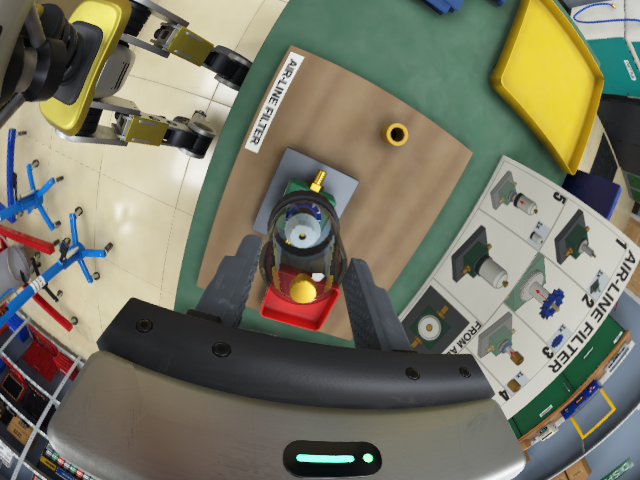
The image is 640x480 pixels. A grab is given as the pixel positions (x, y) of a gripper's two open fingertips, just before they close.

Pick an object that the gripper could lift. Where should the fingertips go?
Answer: [[390, 151], [392, 116]]

